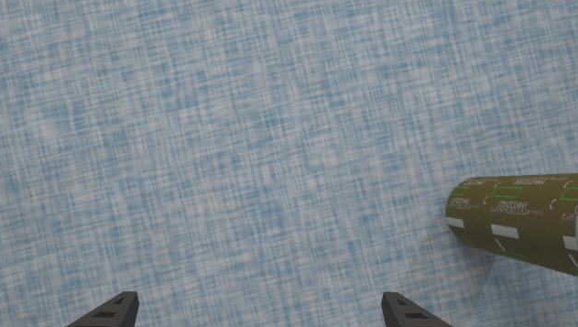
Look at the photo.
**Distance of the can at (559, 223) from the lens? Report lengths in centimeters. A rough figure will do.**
Looks like 21 centimeters.

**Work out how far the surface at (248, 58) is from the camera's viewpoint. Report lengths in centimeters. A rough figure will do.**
Somewhere near 32 centimeters.

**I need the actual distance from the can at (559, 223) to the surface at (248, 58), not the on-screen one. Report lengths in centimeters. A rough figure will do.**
~22 centimeters

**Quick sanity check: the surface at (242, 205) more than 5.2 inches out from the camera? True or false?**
true

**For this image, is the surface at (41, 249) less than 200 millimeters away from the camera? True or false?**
false

